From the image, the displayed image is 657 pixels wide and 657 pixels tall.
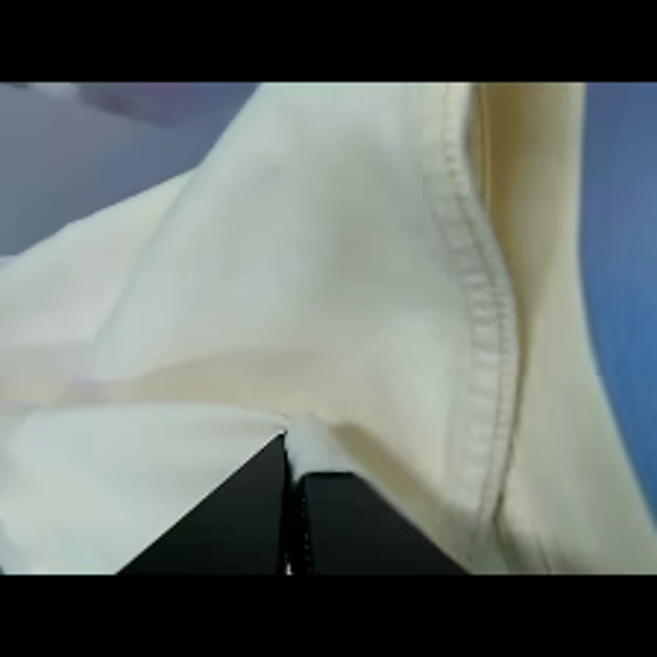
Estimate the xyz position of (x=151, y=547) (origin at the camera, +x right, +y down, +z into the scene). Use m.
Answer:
(-0.021, 0.029, 0.108)

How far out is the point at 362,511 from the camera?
12.3 centimetres

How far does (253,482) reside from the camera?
0.14m

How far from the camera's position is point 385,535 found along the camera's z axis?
0.11 meters

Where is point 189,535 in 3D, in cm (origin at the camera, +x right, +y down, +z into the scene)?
(-1.6, 2.8, 11.2)

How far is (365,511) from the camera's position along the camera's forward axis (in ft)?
0.40

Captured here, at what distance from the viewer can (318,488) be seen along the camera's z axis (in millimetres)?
134

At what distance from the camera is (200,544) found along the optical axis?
0.11 m

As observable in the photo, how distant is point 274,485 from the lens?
135 mm

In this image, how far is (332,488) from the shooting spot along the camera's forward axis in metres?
0.13

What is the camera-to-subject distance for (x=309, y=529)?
11.9cm
